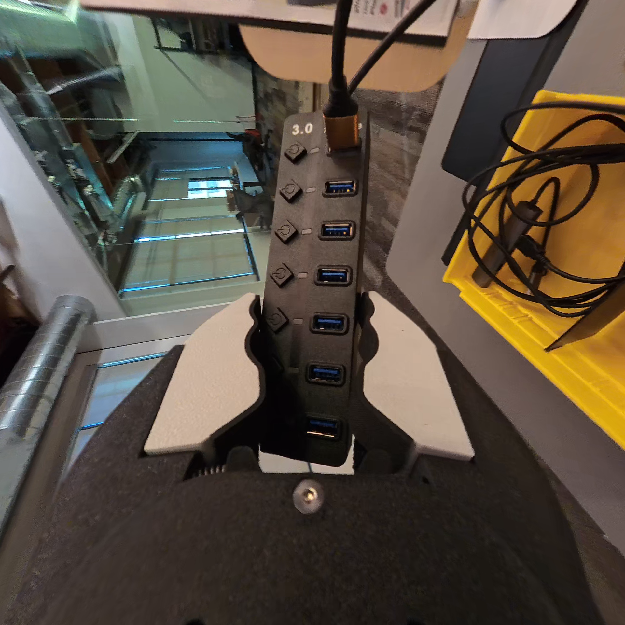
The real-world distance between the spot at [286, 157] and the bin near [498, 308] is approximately 33 cm.
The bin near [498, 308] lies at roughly 33 cm from the camera.
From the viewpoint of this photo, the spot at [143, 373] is 300 cm away.
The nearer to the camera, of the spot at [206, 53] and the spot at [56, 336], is the spot at [56, 336].
